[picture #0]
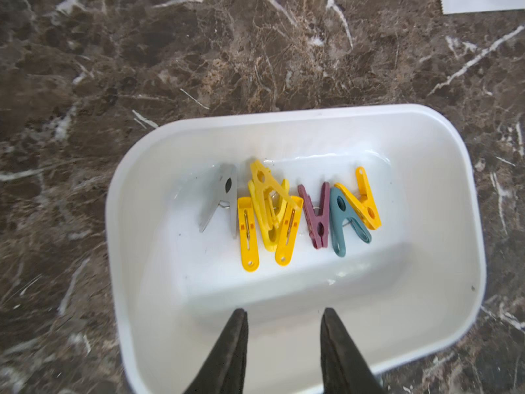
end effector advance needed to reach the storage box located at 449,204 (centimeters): 9.6
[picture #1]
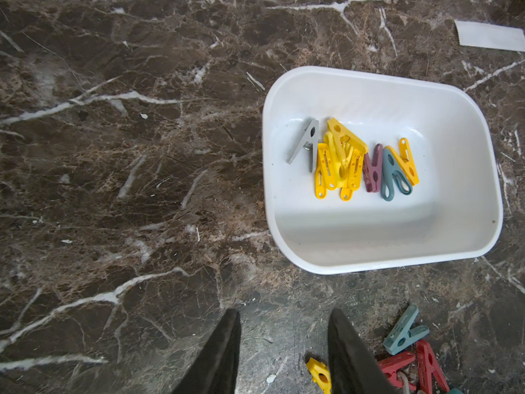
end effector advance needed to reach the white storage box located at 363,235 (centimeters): 14.1
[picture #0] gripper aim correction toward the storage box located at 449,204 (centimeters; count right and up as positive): (13.7, 0.1)
